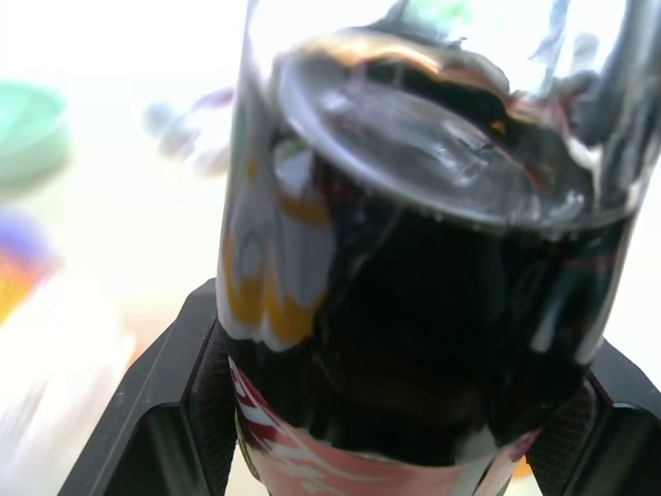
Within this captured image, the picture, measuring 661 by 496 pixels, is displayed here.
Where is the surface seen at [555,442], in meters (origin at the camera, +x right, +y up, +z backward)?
(0.037, -0.032, -0.066)

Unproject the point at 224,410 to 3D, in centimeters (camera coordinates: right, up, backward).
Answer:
(-1.7, -2.6, -6.5)

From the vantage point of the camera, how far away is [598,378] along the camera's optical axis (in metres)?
0.064

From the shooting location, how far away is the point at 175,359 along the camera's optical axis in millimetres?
64

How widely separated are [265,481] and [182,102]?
1.274 feet

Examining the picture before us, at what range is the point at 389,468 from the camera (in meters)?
0.057

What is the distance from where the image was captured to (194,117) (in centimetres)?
37.7

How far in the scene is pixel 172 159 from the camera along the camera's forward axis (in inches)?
13.72

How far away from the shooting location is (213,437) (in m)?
0.062

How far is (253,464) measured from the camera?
0.072m

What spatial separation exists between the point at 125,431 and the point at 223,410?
0.59 inches

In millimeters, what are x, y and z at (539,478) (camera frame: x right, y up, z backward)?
(36, -40, -69)

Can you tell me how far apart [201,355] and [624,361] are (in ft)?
0.229

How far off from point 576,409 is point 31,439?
0.213 metres

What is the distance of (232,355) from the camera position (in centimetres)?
6.4

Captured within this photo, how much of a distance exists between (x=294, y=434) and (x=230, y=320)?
0.019 meters

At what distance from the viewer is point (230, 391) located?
0.219ft
